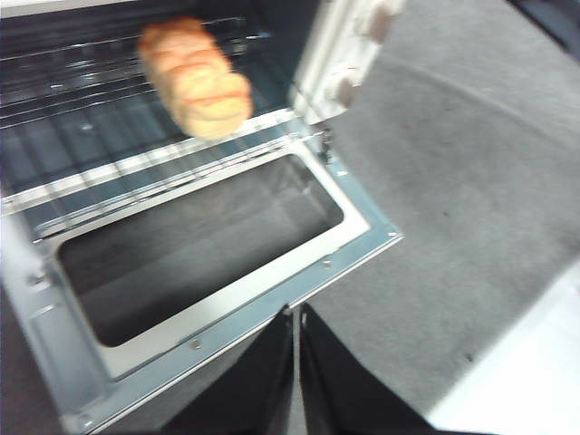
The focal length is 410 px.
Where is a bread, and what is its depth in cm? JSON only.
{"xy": [206, 99], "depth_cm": 31.7}
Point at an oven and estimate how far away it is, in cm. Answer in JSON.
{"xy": [156, 242], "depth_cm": 35.8}
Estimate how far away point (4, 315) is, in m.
0.297
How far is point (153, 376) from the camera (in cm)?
26.4
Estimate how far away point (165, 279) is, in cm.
34.2
